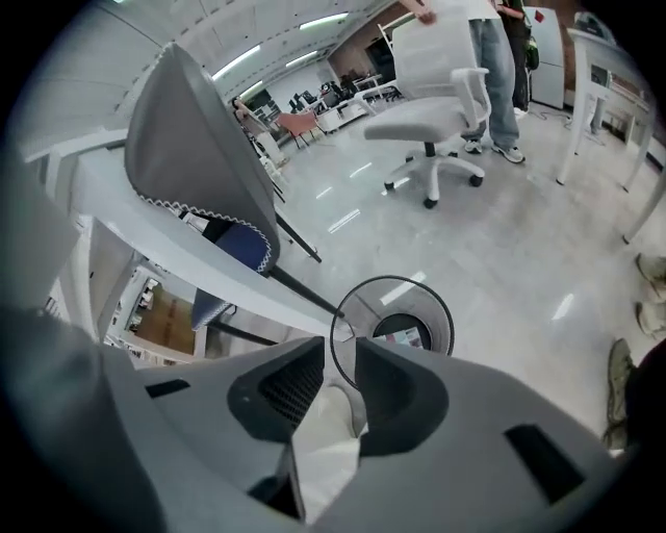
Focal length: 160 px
> How far apart, point to point, are the spot at pixel <349, 249> and the spot at pixel <450, 153>?
A: 1412 mm
B: 916 mm
B
> For the spot at pixel <467, 294> and the spot at pixel <460, 156>, whose distance to the camera is larger?
A: the spot at pixel <460, 156>
B: the spot at pixel <467, 294>
A
> Would the spot at pixel <336, 276> be farther from the viewpoint than the spot at pixel <232, 332>?
A: No
B: Yes
B
> From the camera, how far is the spot at pixel <321, 185>?
A: 701 mm
B: 1327 mm
C: 4752 mm
D: 2511 mm
B
> Range to the spot at pixel <450, 153>?
A: 765 mm
B: 1251 mm
A
